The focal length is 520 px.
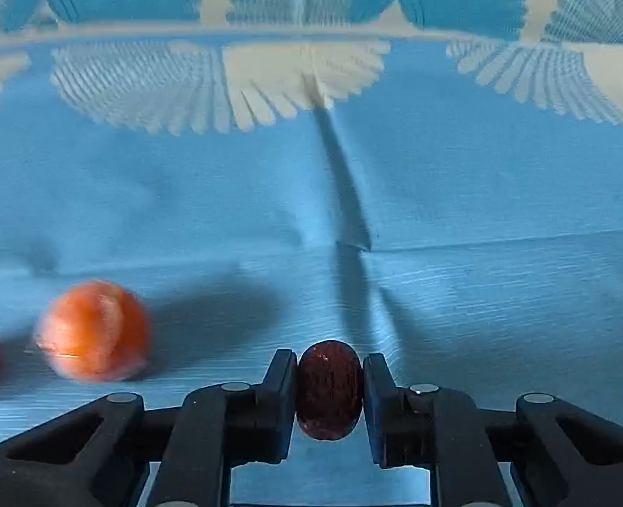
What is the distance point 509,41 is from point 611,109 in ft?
0.394

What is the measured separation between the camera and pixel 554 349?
0.197 m

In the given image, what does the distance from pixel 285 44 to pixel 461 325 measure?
0.281 m

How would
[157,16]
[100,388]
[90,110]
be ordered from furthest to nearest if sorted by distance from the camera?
[157,16], [90,110], [100,388]

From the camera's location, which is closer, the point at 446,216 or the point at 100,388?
the point at 100,388

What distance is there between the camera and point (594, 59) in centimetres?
40.0

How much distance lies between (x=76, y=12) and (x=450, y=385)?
400mm

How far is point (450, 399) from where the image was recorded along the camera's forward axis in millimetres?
93

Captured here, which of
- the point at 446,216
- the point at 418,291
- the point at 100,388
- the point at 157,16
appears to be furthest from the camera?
the point at 157,16

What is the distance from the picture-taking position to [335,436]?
4.98 inches

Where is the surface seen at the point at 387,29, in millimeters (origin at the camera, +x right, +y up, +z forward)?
(65, 195, 420)

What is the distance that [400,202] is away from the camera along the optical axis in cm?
25.9

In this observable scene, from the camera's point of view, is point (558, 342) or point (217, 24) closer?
point (558, 342)

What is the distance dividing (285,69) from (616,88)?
28.0cm

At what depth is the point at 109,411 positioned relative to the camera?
0.086 meters

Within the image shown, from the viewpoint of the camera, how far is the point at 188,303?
0.211 m

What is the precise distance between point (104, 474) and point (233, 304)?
143 mm

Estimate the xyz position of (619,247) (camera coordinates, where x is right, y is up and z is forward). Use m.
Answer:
(0.163, 0.002, 0.241)

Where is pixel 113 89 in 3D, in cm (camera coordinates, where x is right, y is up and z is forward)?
(-14.4, 11.7, 34.2)

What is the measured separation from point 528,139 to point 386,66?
123 millimetres

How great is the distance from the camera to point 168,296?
0.213 m

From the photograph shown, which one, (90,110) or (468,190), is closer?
(468,190)

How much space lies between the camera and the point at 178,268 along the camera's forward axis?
224mm
